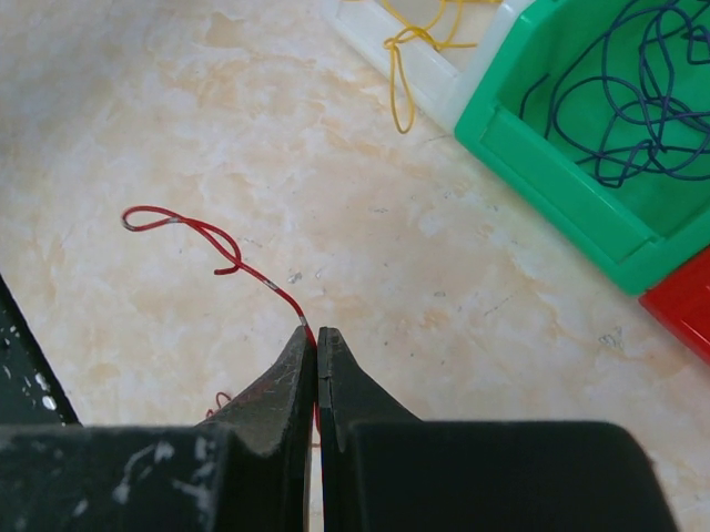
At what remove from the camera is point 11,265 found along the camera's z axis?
0.34 metres

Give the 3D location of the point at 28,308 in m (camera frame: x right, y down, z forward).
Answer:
(-0.232, 0.030, 0.326)

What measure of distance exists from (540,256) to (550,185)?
45 millimetres

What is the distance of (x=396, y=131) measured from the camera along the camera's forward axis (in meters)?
0.30

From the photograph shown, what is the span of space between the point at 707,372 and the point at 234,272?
10.05 inches

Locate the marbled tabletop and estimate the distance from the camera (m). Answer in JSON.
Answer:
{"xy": [196, 111], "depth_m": 0.337}

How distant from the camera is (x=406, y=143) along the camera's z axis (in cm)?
29.5

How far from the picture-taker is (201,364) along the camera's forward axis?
288 mm

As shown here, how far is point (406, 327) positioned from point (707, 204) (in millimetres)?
153

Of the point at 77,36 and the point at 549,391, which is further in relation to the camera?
the point at 77,36

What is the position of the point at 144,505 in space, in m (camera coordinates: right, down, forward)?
(-0.013, 0.015, 0.029)

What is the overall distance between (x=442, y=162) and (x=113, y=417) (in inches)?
10.06

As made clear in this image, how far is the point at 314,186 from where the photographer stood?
0.30 meters

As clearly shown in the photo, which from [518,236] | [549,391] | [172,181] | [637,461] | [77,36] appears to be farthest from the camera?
[77,36]

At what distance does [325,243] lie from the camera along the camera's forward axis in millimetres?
290

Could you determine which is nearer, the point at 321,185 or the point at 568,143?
the point at 568,143

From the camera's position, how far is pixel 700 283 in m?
0.20

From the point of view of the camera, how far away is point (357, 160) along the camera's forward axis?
0.30 metres
